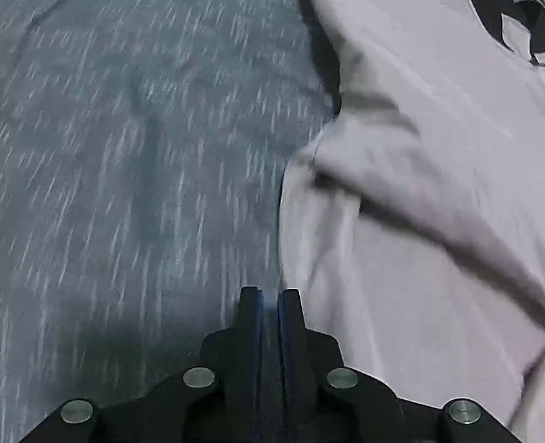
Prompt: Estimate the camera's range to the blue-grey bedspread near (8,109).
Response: 5.6 in.

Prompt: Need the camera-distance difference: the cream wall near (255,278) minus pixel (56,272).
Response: Not in view.

